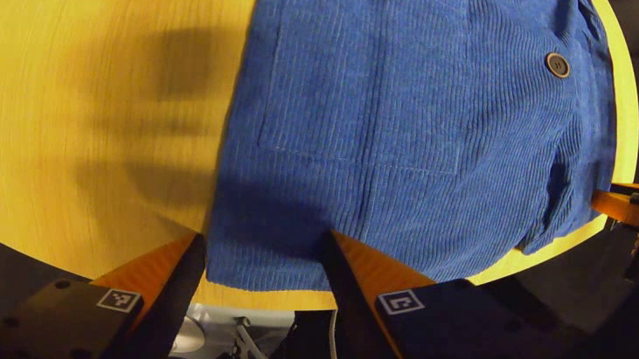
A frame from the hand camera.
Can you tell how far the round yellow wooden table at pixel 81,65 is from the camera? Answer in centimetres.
10.4
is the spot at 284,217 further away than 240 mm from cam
no
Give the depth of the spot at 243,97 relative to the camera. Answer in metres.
0.126
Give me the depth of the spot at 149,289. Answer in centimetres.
8.3
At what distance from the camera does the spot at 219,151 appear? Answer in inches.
5.3
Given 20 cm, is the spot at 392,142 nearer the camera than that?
yes
